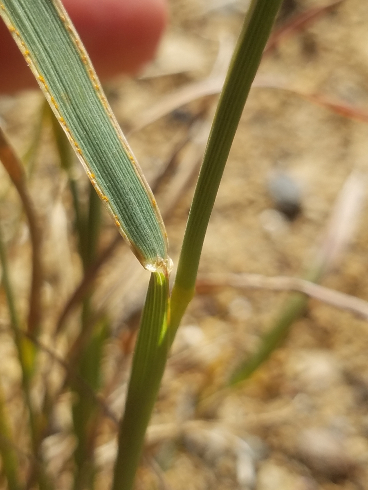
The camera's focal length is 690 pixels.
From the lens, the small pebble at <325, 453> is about 107 mm away.
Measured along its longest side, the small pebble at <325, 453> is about 10 mm.
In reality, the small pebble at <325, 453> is 7 mm wide.
